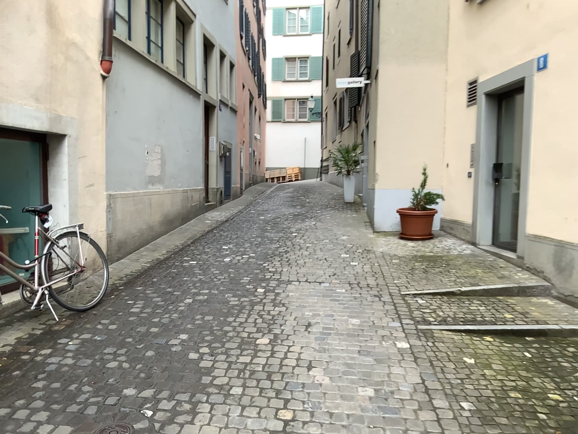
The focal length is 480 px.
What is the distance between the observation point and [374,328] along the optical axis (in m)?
3.79

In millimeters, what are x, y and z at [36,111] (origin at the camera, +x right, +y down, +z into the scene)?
(-2132, -914, 4129)

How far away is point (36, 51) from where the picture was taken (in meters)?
4.11

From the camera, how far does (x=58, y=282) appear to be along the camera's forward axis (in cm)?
397

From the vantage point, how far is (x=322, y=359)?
3211mm

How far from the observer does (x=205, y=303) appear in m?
4.36

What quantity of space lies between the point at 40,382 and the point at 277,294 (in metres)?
2.25

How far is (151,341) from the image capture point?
349 cm

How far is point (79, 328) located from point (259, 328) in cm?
140

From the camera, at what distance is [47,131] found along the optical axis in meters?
4.29

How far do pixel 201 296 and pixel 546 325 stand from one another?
9.83 feet

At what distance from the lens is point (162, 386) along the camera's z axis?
112 inches

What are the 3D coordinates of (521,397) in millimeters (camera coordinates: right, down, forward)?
(1393, 1059, 2820)

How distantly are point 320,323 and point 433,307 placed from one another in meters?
1.12

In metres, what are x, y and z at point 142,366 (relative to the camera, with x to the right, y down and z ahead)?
(-0.92, 0.96, 3.10)

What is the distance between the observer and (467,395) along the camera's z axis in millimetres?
2809

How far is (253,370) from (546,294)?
3.27 metres
